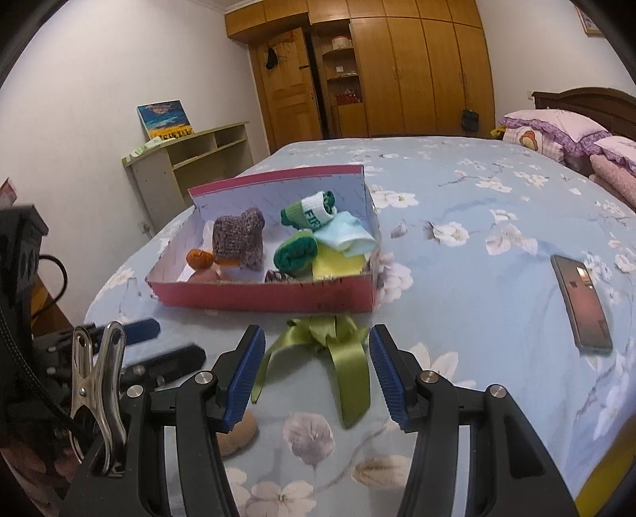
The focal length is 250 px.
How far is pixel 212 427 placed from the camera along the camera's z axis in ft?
0.201

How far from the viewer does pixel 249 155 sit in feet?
6.777

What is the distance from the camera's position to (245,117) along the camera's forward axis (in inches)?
102.03

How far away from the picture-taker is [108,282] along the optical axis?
1.157 ft

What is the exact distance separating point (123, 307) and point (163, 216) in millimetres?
1351

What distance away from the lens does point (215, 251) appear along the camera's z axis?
26.9 centimetres

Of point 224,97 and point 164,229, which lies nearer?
point 164,229

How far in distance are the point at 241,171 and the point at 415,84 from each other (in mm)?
2142

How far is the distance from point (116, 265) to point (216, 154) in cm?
136.9

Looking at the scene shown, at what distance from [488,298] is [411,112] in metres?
2.836

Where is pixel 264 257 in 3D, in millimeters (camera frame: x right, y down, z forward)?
(-71, -13, 321)

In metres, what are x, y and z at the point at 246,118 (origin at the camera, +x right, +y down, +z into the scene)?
(-0.918, -1.890, 2.610)

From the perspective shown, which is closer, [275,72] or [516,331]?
[516,331]

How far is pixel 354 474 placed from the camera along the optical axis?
0.117 m

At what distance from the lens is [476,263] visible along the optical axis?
245mm

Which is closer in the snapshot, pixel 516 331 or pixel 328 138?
pixel 516 331

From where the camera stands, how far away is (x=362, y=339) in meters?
0.188

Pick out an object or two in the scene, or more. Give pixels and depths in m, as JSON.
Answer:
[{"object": "green ribbon", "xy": [334, 350], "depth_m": 0.171}, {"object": "pink box", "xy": [262, 296], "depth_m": 0.232}, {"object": "bed", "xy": [477, 246], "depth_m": 0.267}]
